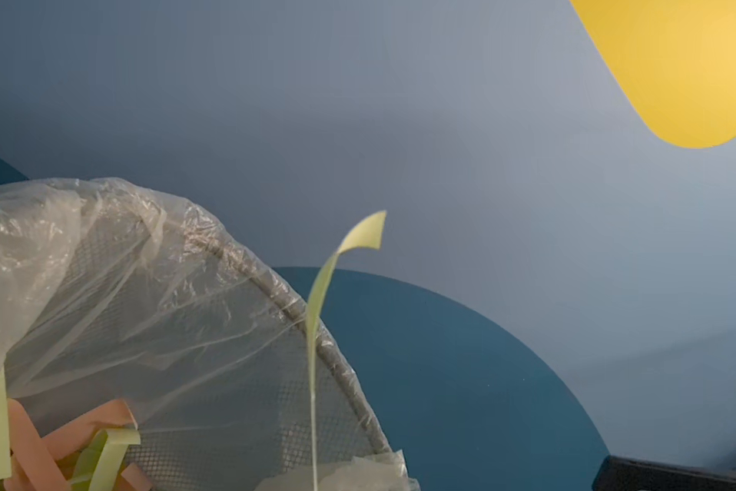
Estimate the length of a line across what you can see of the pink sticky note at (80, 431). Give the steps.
True span ≈ 5.3 cm
Edge pixels: (47, 448), (128, 409)
Span in pixels = √((128 − 47)² + (448 − 409)²) = 90 px
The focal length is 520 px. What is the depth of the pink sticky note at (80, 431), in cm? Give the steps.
Distance = focal length × true span / span in pixels = 520 × 5.3 / 90 = 30.6 cm
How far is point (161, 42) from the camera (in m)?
0.388
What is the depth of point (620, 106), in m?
0.384
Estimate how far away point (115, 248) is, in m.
0.230
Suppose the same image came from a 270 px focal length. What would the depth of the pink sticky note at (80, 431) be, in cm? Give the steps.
Distance = focal length × true span / span in pixels = 270 × 5.3 / 90 = 15.9 cm
